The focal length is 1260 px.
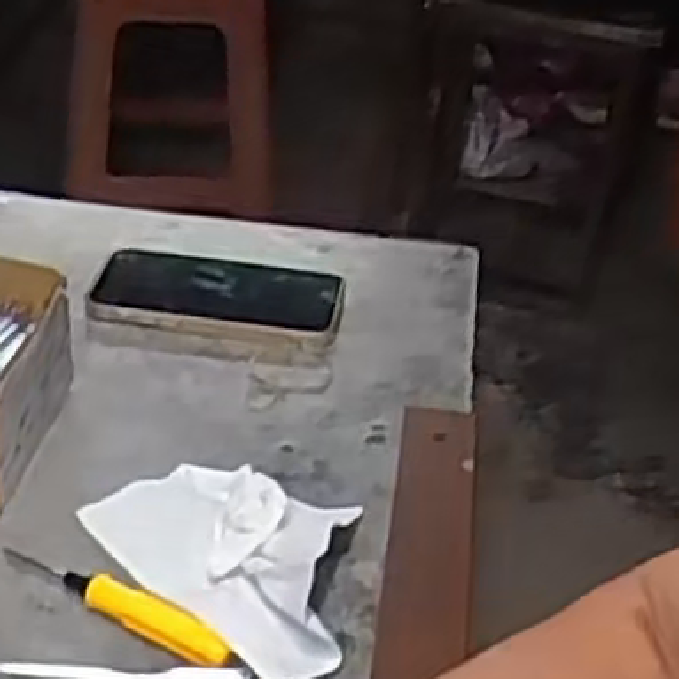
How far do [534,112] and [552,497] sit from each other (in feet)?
2.613

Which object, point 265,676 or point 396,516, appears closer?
point 265,676

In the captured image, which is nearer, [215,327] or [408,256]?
[215,327]

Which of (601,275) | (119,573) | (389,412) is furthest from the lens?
(601,275)

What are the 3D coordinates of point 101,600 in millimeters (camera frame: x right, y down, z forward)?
(-101, 111, 528)

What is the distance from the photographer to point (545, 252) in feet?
6.321

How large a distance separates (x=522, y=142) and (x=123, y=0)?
2.326 feet

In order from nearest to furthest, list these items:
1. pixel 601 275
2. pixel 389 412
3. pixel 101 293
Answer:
1. pixel 389 412
2. pixel 101 293
3. pixel 601 275

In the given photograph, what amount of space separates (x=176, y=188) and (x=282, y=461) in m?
1.422

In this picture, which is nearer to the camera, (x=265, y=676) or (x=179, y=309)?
(x=265, y=676)

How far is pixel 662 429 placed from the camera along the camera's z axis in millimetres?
1610

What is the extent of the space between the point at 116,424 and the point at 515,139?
1565 millimetres

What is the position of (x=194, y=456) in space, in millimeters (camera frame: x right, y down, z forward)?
(-72, 58, 622)

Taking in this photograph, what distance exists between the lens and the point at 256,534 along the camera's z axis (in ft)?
1.796

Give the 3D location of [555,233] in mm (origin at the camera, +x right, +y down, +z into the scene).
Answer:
(331, -163, 1977)

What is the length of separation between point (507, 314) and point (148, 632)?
4.277 feet

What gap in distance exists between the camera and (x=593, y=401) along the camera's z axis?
1.653 m

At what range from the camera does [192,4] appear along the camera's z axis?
179.2cm

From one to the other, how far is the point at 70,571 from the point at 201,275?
0.243 metres

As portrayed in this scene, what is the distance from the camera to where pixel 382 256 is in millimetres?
788

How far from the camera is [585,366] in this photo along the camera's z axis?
1.700 meters

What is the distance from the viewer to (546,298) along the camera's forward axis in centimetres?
180.5

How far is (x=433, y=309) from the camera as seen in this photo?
0.741 m
